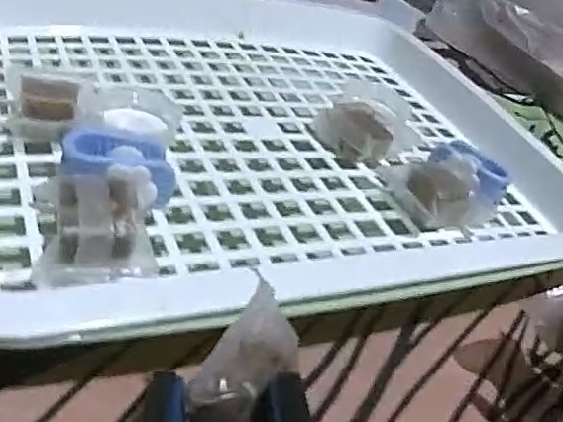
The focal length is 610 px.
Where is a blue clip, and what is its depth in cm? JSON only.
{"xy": [93, 151], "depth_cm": 21.8}
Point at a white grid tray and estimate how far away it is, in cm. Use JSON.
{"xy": [264, 200], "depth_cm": 24.6}
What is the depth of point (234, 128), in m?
0.286
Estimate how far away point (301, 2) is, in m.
0.393
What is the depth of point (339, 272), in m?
0.179
